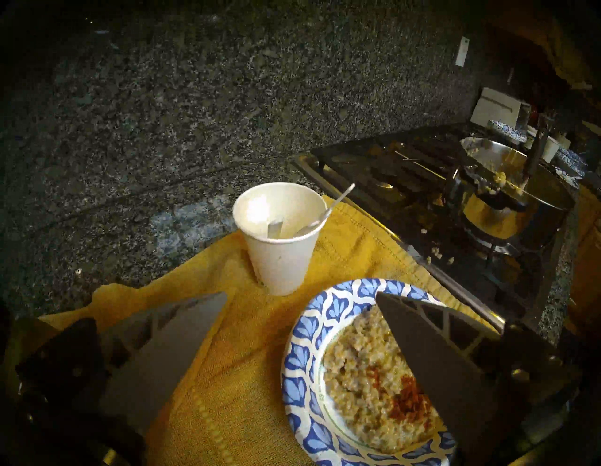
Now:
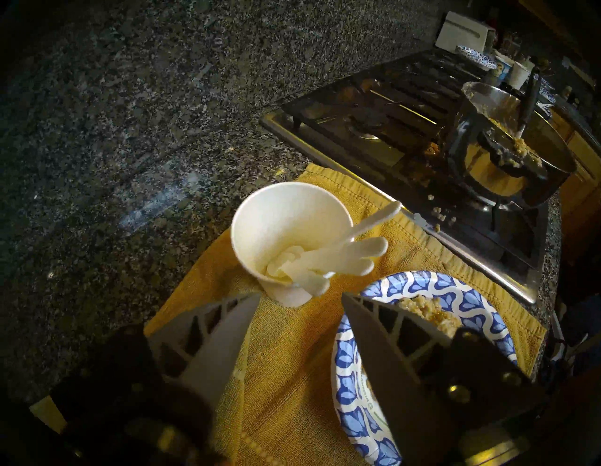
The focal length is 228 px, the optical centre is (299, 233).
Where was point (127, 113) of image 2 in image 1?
[189, 131]
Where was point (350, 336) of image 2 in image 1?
[313, 315]
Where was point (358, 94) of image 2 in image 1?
[382, 152]
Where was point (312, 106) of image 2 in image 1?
[339, 155]
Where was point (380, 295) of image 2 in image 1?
[351, 292]
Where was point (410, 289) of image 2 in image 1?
hidden
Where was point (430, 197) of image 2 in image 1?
[423, 231]
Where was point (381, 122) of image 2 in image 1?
[396, 173]
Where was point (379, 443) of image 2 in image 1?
[314, 422]
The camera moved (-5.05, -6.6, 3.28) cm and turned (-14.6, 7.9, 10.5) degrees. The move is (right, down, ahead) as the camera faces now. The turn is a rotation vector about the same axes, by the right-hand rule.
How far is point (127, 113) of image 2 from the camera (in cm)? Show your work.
Same point in image 1: (189, 131)
Lens distortion: too large to triangulate
Estimated depth ≈ 27.2 cm
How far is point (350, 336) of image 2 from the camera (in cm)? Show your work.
Same point in image 1: (313, 315)
Lens distortion: small
Without the rotation = (313, 315) rotated by (14.6, -7.9, -10.5) degrees = (290, 253)
Shift in y = 253 - 336 = -83 px
Pixels from centre = 253 - 233 = 20 px
Depth = (focal length * move down - pixels from centre * move ahead) / shift = (228 * (-6.6) - 20 * 3.28) / (-83) = (-1504.8 - 65.6) / (-83) = -1570.4 / (-83) = 18.9 cm
